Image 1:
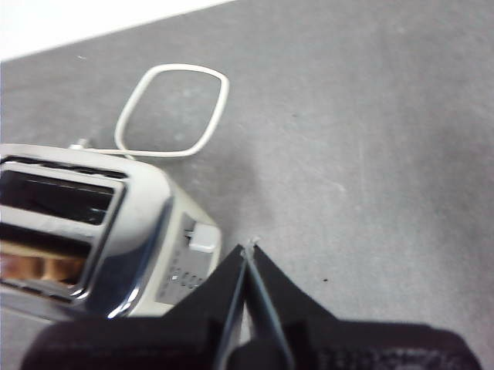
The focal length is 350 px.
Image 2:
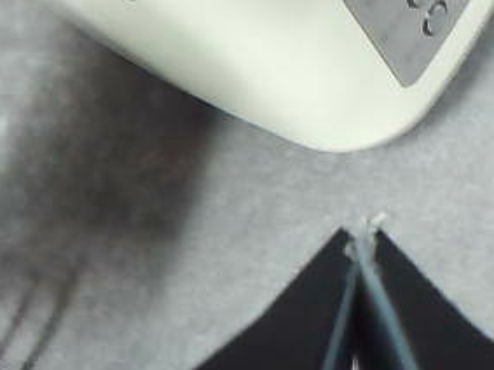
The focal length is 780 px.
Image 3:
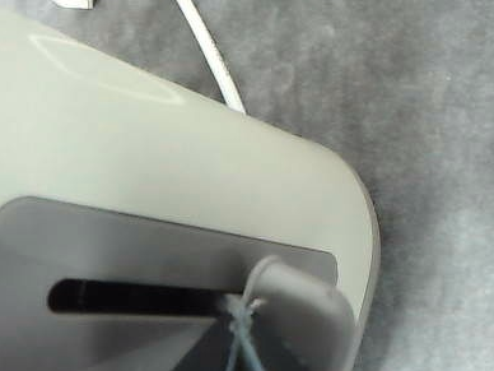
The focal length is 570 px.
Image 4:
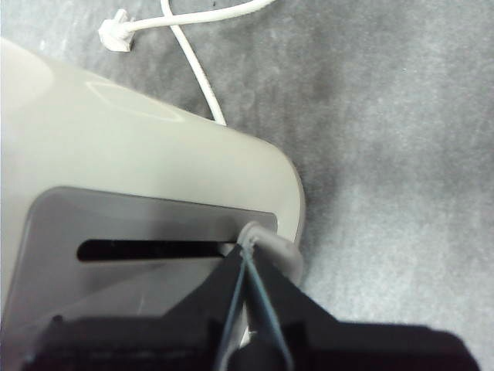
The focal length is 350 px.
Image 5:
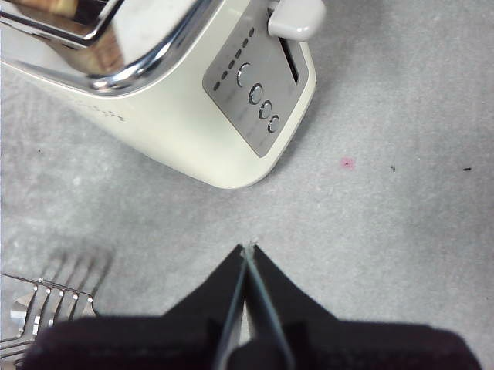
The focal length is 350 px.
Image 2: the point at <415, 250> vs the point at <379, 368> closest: the point at <379, 368>
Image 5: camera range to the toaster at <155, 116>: 19.3 cm
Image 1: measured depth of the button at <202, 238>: 33.6 cm
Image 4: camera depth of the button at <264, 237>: 14.4 cm
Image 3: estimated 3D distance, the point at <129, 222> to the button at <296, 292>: 5.1 cm
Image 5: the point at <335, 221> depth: 29.2 cm
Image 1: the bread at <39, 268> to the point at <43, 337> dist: 26.8 cm
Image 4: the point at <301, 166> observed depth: 22.1 cm
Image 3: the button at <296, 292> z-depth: 14.5 cm
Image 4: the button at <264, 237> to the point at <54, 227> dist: 7.9 cm
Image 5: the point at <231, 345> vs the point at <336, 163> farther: the point at <336, 163>
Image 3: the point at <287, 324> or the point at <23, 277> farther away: the point at <287, 324>
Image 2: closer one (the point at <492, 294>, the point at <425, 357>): the point at <425, 357>
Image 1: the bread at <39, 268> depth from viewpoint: 27.8 cm
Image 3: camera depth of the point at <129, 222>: 11.6 cm
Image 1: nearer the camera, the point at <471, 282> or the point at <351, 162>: the point at <471, 282>
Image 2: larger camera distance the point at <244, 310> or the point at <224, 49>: the point at <244, 310>
